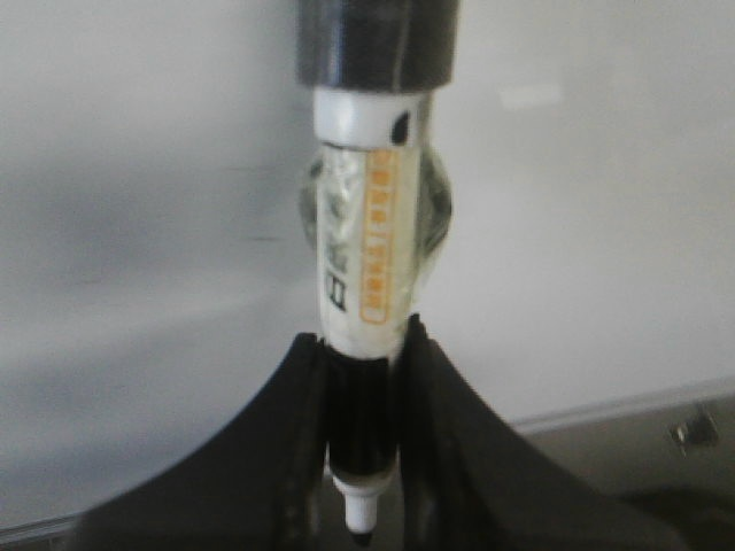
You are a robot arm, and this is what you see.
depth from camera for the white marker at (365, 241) 8.9 cm.
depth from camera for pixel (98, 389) 20.8 cm.
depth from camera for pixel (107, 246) 15.1 cm.
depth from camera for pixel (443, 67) 8.0 cm.
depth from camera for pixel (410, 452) 10.1 cm.
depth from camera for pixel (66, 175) 13.1 cm.
